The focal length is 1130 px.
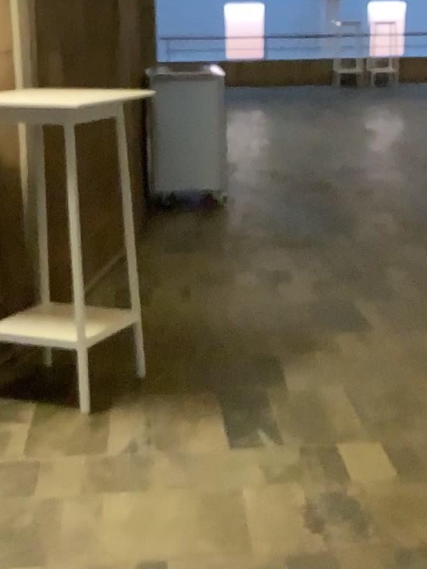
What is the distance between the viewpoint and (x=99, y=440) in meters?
4.00

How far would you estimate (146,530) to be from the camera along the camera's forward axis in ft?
10.9

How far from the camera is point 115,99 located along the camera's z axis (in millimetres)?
4346

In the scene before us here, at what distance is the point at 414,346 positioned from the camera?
16.2 feet

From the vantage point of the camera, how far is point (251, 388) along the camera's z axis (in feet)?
14.7

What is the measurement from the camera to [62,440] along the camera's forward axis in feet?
13.2
